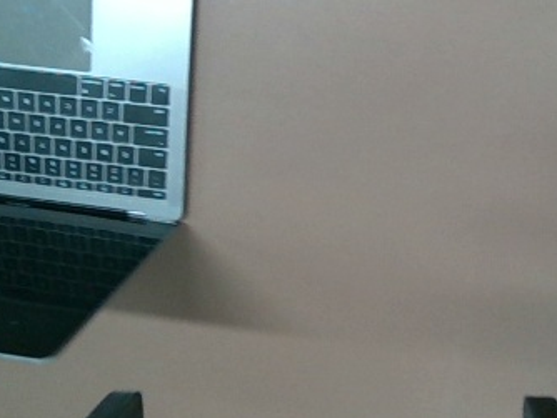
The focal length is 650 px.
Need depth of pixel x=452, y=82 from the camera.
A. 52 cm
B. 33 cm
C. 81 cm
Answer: A. 52 cm
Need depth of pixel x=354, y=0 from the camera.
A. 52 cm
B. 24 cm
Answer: A. 52 cm
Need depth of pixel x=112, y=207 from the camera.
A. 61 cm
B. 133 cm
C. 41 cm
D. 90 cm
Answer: A. 61 cm
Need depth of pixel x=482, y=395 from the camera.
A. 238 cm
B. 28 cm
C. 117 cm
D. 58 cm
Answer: D. 58 cm
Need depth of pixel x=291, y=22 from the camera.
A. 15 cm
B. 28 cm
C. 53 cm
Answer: C. 53 cm
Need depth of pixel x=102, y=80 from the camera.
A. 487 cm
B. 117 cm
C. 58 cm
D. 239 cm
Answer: C. 58 cm
